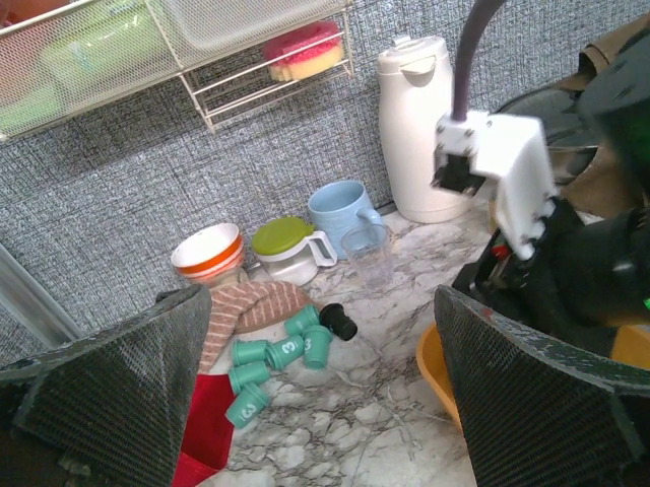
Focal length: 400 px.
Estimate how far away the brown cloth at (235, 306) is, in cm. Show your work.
True span ≈ 7.2 cm
Opposite edges: (222, 287), (251, 331)
Span in pixels = √((251 - 222)² + (331 - 287)²) = 53 px
Depth = focal length × true span / span in pixels = 400 × 7.2 / 53 = 54.3 cm
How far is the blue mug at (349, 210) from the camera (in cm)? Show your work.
True span ≈ 8.1 cm
Opposite edges: (322, 230), (368, 197)
Span in pixels = √((368 - 322)² + (230 - 197)²) = 57 px
Depth = focal length × true span / span in pixels = 400 × 8.1 / 57 = 56.8 cm
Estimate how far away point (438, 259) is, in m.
0.549
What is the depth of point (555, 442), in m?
0.071
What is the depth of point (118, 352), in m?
0.087
